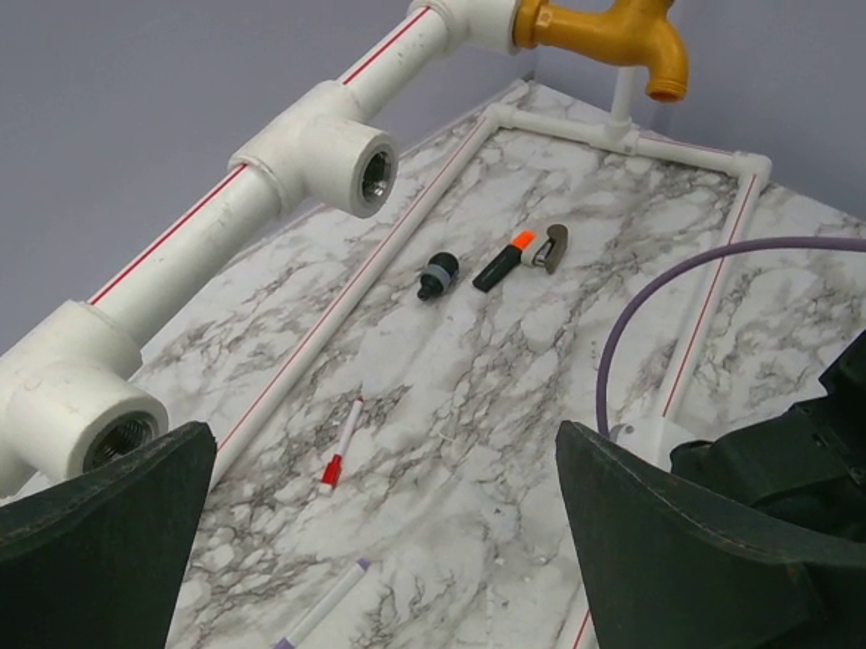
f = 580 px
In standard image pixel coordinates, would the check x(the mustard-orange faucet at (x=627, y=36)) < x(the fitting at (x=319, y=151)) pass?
no
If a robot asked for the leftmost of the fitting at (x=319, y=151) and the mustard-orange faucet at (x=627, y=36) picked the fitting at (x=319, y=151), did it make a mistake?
no
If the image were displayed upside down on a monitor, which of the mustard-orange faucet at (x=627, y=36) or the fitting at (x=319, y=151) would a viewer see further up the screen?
the fitting
